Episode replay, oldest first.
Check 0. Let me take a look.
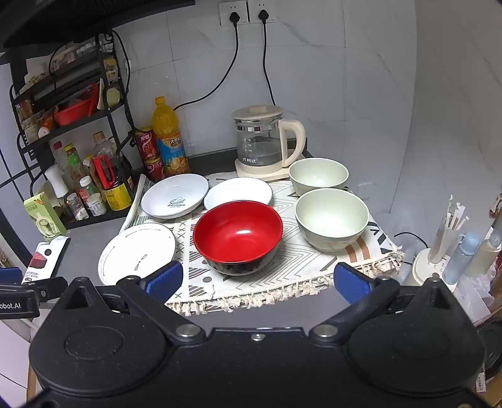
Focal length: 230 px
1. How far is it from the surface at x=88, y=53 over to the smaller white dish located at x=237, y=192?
~608 mm
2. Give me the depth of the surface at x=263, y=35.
~600 mm
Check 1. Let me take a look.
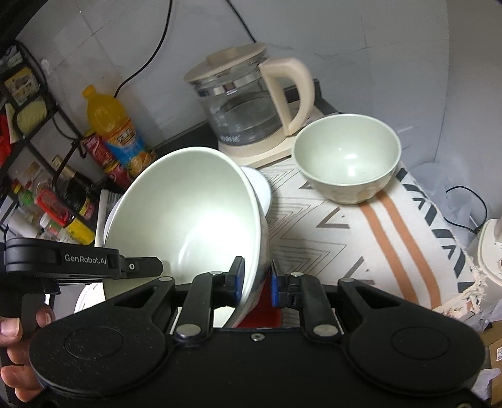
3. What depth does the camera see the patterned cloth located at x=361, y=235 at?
~290 mm
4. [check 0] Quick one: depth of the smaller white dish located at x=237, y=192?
~650 mm
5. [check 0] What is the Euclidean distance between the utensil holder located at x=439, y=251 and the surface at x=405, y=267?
~348 mm
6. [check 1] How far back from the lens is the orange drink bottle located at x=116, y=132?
~416 mm
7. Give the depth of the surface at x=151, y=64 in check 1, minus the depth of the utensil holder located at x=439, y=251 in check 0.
-228 mm
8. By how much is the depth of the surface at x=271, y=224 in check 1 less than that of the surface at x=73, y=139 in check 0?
270 mm
